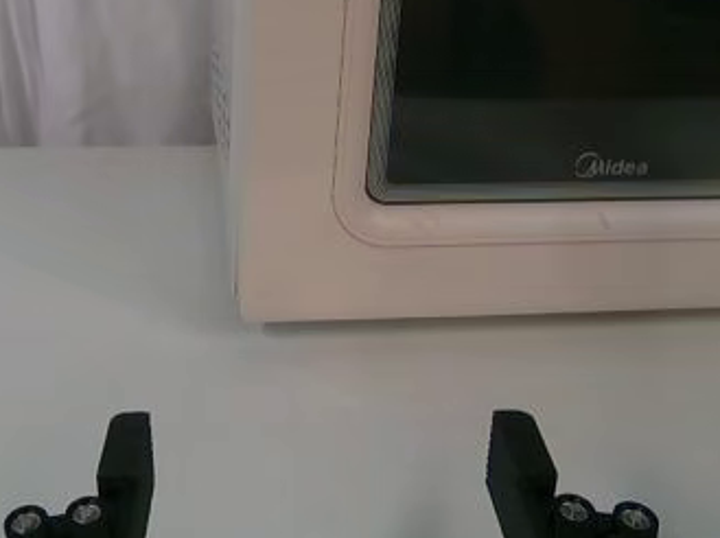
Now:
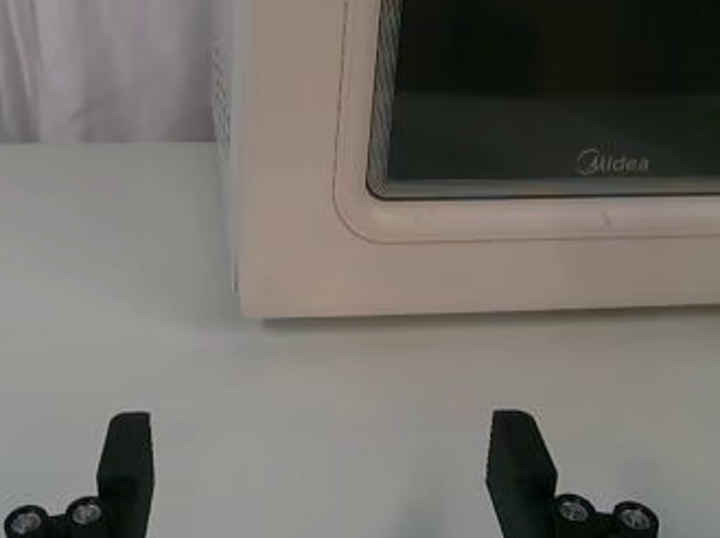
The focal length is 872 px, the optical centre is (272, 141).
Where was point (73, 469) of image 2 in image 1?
[74, 469]
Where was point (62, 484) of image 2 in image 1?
[62, 484]
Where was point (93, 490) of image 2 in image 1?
[93, 490]
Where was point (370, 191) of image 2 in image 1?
[370, 195]
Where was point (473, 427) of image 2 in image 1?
[473, 428]
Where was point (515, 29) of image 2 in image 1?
[515, 33]
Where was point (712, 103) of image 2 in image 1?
[711, 107]
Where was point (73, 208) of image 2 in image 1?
[73, 212]
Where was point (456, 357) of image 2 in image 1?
[456, 360]
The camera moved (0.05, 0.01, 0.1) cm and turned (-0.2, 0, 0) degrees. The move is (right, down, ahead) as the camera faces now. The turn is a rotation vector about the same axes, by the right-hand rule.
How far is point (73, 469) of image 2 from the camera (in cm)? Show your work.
Match in image 1: (74, 469)
Lens distortion: small
Without the rotation = (74, 469) rotated by (0.2, 0, 0) degrees = (74, 466)
Parallax in y = 466 - 469 = -3 px, too small to triangulate
Depth by eye ~ 31.8 cm
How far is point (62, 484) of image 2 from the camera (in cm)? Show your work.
Match in image 1: (62, 484)
Lens distortion: small
Without the rotation = (62, 484) rotated by (0.2, 0, 0) degrees = (62, 480)
Parallax in y = 480 - 484 = -4 px, too small to triangulate
Depth by eye ~ 31.0 cm
